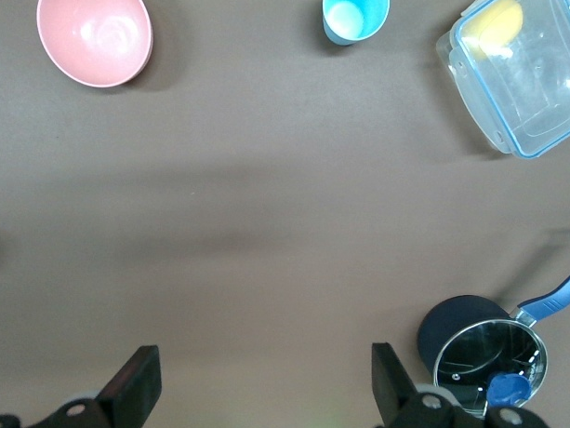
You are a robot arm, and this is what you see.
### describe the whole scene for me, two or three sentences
A plain grey-brown surface is seen from above, with a pink bowl at the top left, a light blue cup at the top and a clear container with something yellow inside at the top right. At the lower right is a dark pot with a glass lid and a blue handle. Two black gripper fingers reach in from the bottom edge.

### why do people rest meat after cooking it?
Resting lets the juices settle back into the meat so less runs out when it's cut.

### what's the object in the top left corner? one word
Bowl

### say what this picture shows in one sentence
It shows a few pieces of kitchenware spread out on a plain grey-brown surface, with a robot gripper's black fingers at the bottom edge.

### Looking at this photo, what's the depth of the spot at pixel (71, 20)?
That's 45.7 cm.

